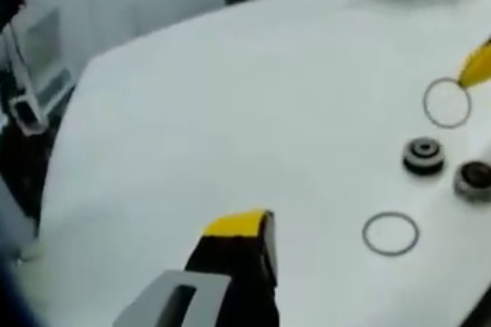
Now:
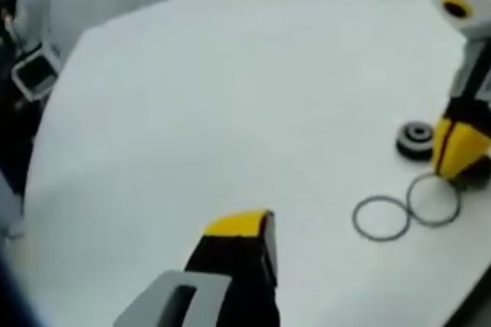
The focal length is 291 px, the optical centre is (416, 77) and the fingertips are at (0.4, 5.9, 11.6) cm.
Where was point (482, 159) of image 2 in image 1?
[487, 172]
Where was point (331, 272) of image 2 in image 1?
[343, 287]
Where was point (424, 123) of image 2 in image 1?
[429, 138]
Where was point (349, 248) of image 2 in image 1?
[360, 263]
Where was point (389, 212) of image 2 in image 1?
[398, 227]
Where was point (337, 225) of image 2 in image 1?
[347, 241]
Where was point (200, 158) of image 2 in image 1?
[211, 179]
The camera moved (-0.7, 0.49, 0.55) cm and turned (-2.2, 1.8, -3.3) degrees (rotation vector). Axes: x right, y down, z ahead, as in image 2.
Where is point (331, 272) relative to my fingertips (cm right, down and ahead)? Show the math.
Match in image 1: (343, 287)
Lens distortion: too large to triangulate
Estimated depth ≈ 16.4 cm
Right of the camera ≈ -5.9 cm
Down from the camera ≈ 13.7 cm
From the fingertips = (right, down, depth) - fingertips = (-5.9, 13.7, 16.4) - (0.4, 5.9, 11.6) = (-6.3, 7.8, 4.8) cm
Would the fingertips close on that exact spot? no
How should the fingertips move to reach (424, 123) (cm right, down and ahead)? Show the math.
Match in image 1: (429, 138)
Lens distortion: small
With the camera's turn undone = (429, 138) rotated by (2.2, -1.8, 3.3) degrees = (417, 127)
Parallax in x = 417 - 424 = -7 px, too small to triangulate
Estimated depth ≈ 29.3 cm
Right of the camera = (x - centre x) × depth / focal length = (424 - 416) × 29.3 / 291 = 0.8 cm
Down from the camera = (y - centre y) × depth / focal length = (123 - 77) × 29.3 / 291 = 4.6 cm
From the fingertips = (right, down, depth) - fingertips = (0.8, 4.6, 29.3) - (0.4, 5.9, 11.6) = (0.4, -1.3, 17.7) cm
Would the fingertips close on that exact spot? no
